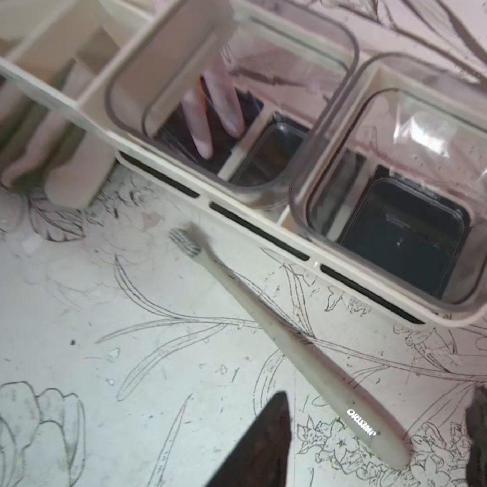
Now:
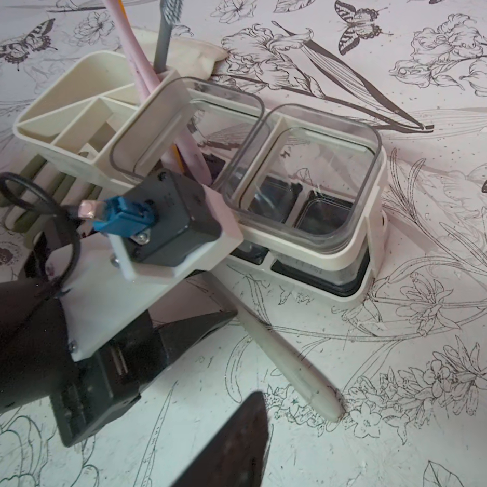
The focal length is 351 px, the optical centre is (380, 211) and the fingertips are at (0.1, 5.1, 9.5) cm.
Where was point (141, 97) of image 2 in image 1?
out of view
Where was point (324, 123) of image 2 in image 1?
[441, 89]
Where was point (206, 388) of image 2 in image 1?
[228, 409]
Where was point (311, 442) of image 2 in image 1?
out of view
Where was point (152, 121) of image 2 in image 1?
[173, 42]
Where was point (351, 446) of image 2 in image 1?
out of view
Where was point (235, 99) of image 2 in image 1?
[310, 27]
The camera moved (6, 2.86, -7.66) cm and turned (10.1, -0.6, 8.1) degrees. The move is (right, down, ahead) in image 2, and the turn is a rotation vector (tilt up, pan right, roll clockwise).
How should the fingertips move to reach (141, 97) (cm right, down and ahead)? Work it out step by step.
Same point in image 1: out of view, so can't triangulate
Depth ≈ 23.5 cm
Right of the camera ≈ -16.0 cm
Down from the camera ≈ -7.1 cm
Offset = (right, down, depth) − fingertips = (-16.0, -7.1, 23.5) − (0.1, 5.1, 9.5) = (-16.1, -12.2, 14.0) cm
Would the fingertips close on that exact spot? no
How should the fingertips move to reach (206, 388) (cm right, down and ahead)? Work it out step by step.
Same point in image 1: (228, 409)
Lens distortion: small
With the camera's turn undone = (228, 409) rotated by (-10.1, 0.6, -8.1) degrees = (250, 522)
Shift in y = 522 − 388 = 134 px
Pixels from centre = 522 − 211 = 311 px
Depth = (focal length × move down − pixels from centre × move ahead) ÷ shift = (351 × 2.86 − 311 × (-7.66)) ÷ 134 = (1003.86 − (-2382.26)) ÷ 134 = 3386.12 ÷ 134 = 25.3 cm
Right of the camera ≈ -12.5 cm
Down from the camera ≈ 11.8 cm
Offset = (right, down, depth) − fingertips = (-12.5, 11.8, 25.3) − (0.1, 5.1, 9.5) = (-12.6, 6.7, 15.8) cm
Would the fingertips close on that exact spot? no
